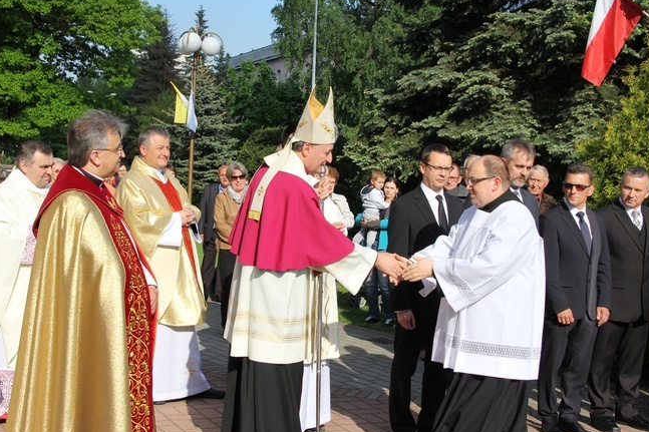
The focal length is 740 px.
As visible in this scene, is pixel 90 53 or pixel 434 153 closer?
pixel 434 153

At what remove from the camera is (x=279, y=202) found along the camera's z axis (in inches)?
180

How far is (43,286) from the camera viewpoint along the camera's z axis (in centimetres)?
380

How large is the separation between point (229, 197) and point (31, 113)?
2255 centimetres

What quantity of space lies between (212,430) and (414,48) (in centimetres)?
1341

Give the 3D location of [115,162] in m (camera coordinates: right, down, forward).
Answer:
(-1.17, -0.30, 4.15)

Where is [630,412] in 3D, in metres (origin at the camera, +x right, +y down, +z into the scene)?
(2.74, 1.76, 6.62)

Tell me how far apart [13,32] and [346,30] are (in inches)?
542

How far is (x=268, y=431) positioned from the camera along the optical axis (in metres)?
4.57

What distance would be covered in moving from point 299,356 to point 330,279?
4.00ft

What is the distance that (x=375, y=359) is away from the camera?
8.67m

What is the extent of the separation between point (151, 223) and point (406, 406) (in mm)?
2563

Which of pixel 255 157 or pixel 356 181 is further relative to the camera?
pixel 255 157

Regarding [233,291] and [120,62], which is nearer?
[233,291]

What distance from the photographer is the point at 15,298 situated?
5.83 meters

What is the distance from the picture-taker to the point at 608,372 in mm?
6575

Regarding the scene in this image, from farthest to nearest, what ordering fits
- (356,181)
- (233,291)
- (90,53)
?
(90,53) → (356,181) → (233,291)

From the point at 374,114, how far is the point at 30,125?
17.6m

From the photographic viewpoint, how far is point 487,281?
14.8 feet

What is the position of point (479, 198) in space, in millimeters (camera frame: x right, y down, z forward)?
(980, -107, 4675)

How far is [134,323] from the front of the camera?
4161 millimetres

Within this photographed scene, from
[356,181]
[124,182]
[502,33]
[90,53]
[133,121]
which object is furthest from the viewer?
[133,121]

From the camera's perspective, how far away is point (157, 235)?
622 centimetres
